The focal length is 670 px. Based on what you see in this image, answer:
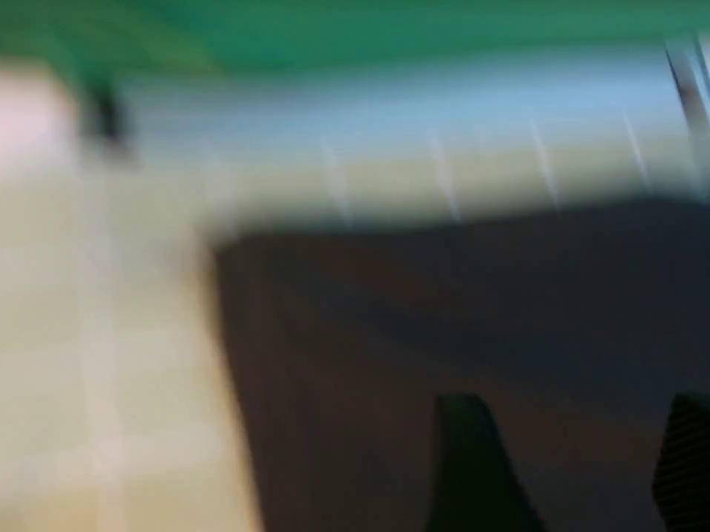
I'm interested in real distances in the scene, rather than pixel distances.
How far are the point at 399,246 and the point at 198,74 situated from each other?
0.328 feet

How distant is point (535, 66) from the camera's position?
29.5cm

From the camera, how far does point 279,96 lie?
26.2cm

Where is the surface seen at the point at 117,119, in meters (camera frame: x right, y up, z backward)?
(-0.087, 0.054, -0.243)

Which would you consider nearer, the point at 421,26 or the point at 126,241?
the point at 126,241

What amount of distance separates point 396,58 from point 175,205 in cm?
10.8

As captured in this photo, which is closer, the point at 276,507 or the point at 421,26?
the point at 276,507

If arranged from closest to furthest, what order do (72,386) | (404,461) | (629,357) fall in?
(72,386)
(404,461)
(629,357)

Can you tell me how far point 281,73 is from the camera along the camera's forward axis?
0.260m

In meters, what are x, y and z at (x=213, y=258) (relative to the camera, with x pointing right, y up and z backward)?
(-0.051, 0.003, -0.239)

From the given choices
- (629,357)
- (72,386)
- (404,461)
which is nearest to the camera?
(72,386)

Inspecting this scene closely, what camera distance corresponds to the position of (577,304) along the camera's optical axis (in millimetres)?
265

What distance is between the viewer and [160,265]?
233 mm

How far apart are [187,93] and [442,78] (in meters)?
0.105

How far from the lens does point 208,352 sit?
9.09 inches

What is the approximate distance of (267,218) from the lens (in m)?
0.248

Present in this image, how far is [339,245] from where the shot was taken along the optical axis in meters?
0.249

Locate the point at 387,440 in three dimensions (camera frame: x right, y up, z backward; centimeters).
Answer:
(1.1, -6.2, -23.7)

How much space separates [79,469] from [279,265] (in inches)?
3.74

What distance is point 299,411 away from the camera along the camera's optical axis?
0.761ft

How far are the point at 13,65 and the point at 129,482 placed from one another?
15.4 centimetres

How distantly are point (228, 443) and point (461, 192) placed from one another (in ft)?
0.436
